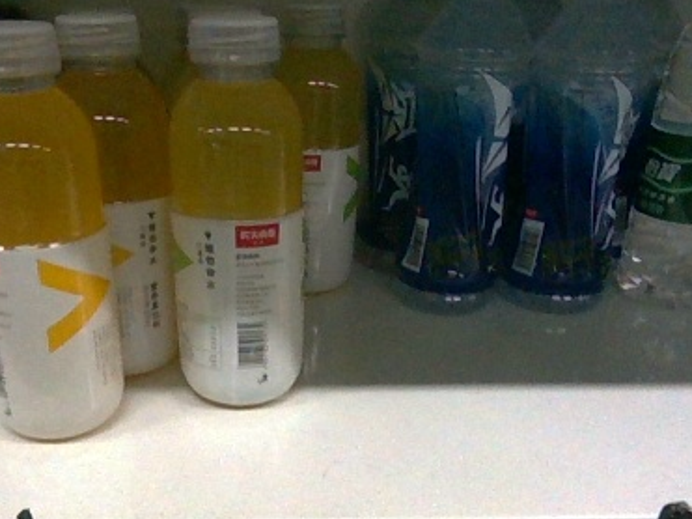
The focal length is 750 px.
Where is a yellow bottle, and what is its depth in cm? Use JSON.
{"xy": [101, 75], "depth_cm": 34.3}
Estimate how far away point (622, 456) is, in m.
0.360
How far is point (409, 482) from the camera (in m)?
0.342
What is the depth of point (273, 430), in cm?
37.6
